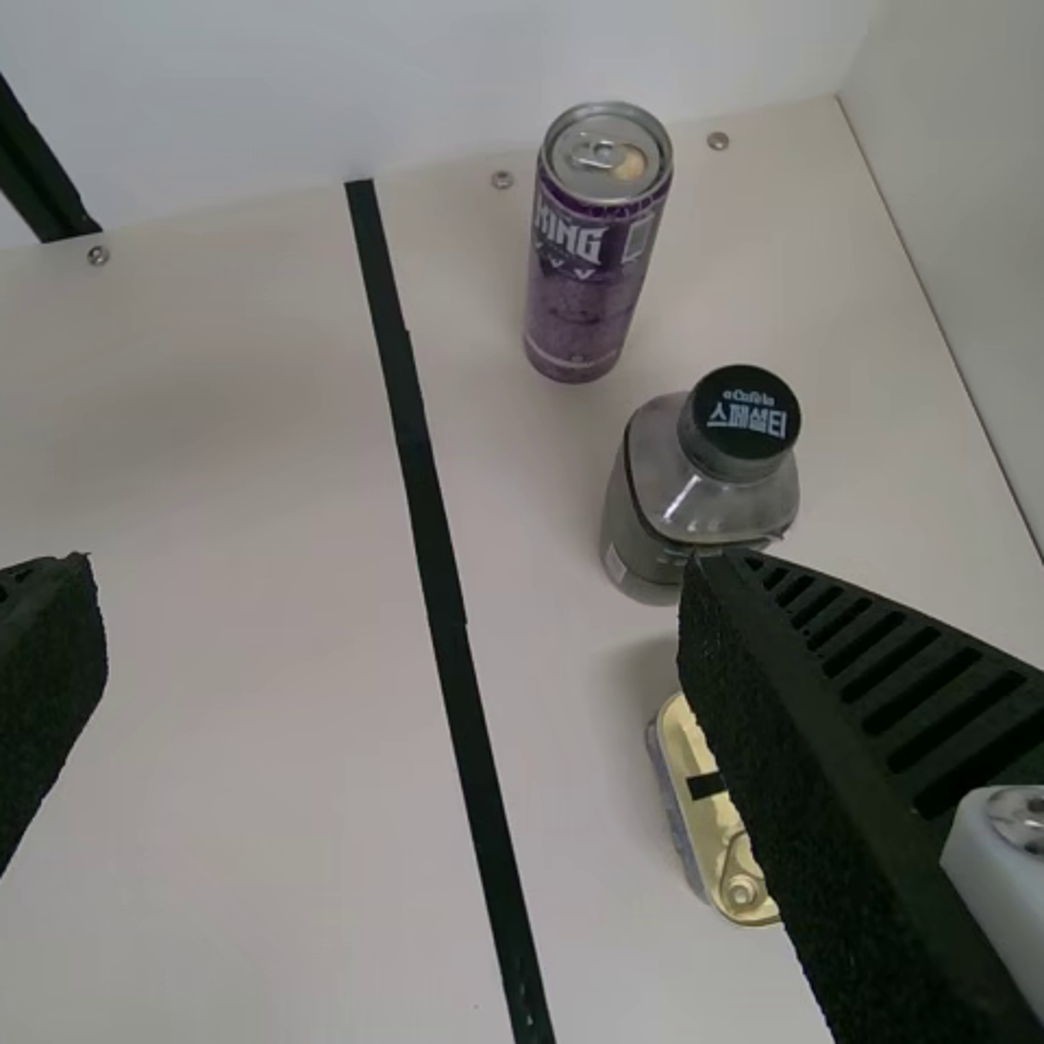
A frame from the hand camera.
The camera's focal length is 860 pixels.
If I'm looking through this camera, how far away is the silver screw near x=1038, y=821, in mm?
59 millimetres.
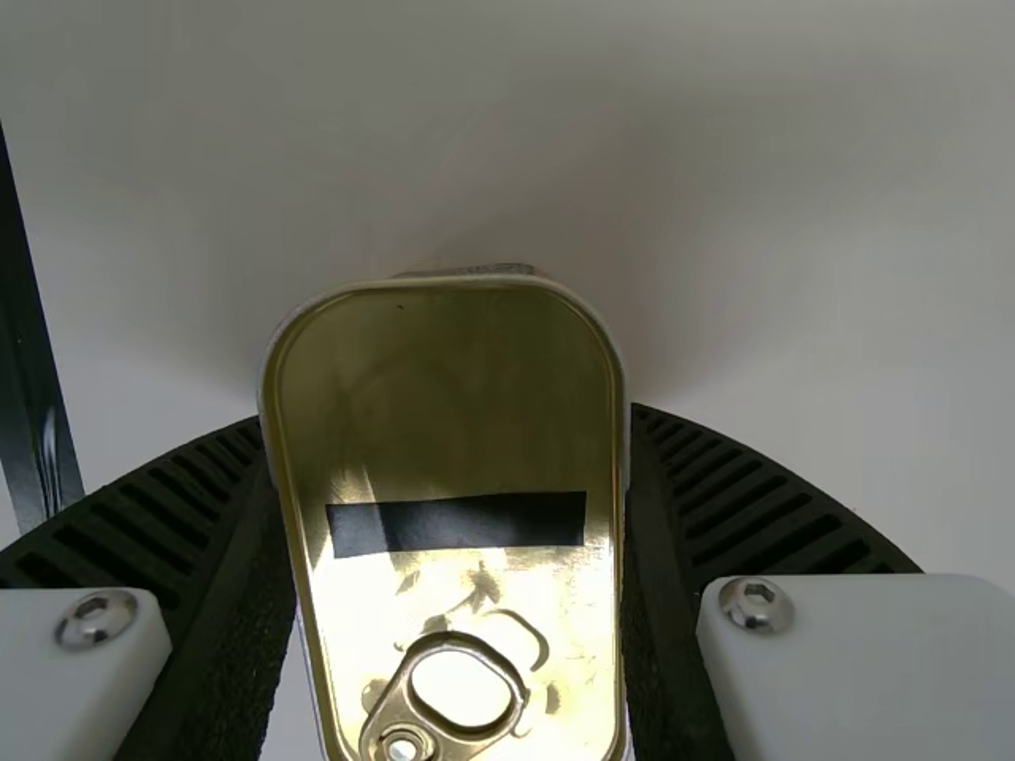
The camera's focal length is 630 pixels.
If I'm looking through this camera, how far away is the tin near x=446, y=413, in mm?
92 millimetres.
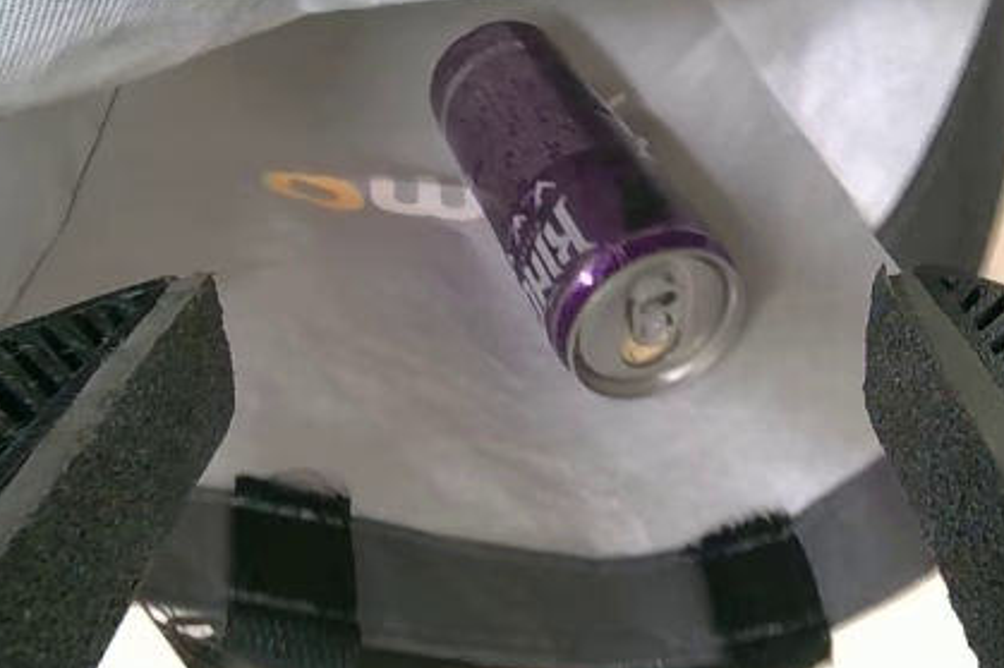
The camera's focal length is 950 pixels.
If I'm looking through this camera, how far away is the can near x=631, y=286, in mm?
252 millimetres.
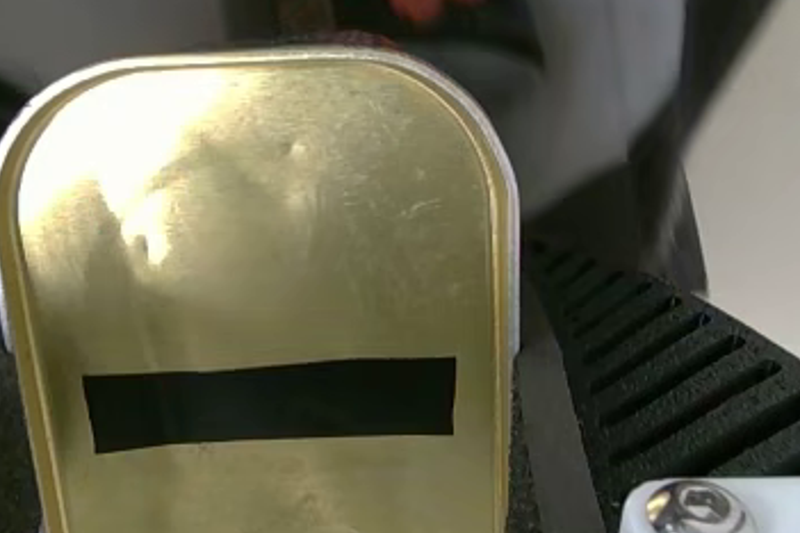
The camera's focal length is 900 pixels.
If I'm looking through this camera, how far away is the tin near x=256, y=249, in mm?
94 millimetres.
